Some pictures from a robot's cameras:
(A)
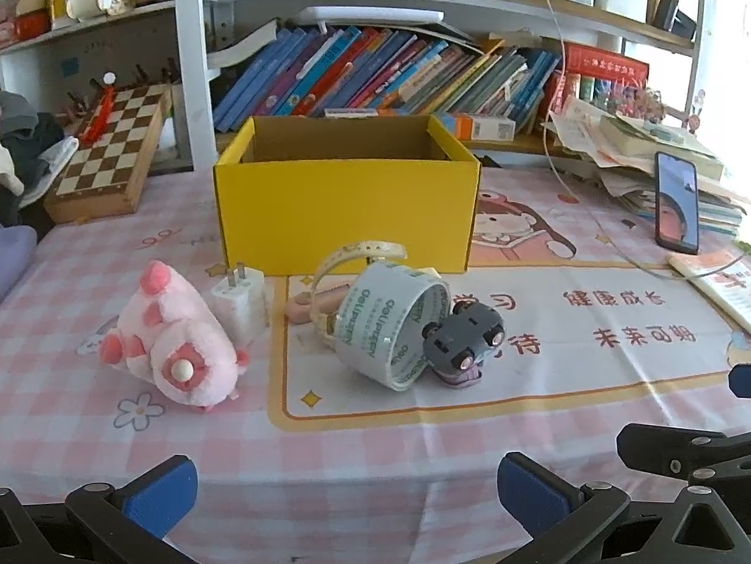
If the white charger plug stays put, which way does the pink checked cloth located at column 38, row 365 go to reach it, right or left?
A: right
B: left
A: right
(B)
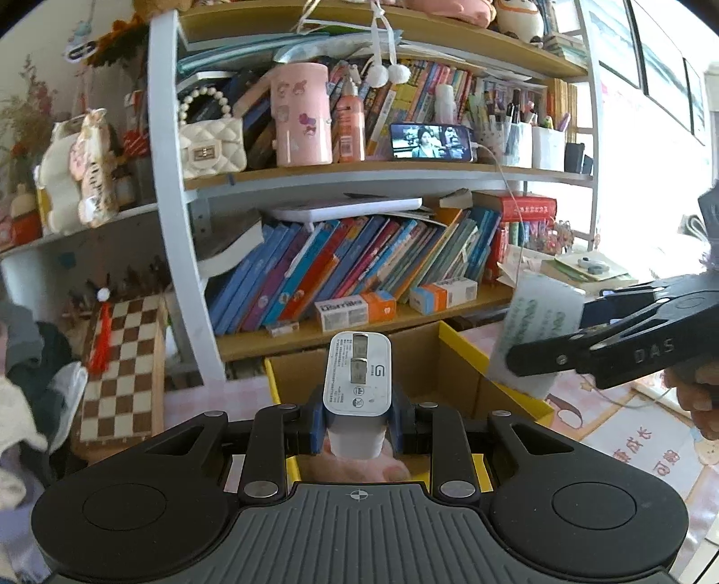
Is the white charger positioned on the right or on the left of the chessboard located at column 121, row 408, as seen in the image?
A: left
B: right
B: right
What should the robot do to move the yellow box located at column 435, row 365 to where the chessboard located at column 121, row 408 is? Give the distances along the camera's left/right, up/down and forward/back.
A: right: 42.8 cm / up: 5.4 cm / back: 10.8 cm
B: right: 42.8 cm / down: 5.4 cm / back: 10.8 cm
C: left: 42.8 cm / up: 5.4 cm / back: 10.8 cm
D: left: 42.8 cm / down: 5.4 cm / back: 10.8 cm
D: left: 42.8 cm / down: 5.4 cm / back: 10.8 cm
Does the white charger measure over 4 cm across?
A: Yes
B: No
B: No
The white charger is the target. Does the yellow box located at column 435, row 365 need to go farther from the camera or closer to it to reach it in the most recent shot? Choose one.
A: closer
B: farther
A: closer
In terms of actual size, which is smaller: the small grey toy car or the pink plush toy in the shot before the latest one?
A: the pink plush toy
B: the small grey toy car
B: the small grey toy car
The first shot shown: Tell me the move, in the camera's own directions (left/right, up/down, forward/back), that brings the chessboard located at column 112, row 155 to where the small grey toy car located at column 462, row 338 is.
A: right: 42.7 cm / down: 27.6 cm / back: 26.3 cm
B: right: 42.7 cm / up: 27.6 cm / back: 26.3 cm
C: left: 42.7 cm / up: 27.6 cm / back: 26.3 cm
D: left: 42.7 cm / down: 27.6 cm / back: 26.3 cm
A: right: 42.7 cm / down: 27.6 cm / back: 26.3 cm
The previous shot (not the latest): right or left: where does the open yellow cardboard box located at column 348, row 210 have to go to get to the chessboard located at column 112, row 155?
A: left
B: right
A: left
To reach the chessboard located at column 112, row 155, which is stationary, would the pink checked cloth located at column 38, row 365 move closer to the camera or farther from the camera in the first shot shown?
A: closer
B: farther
B: farther
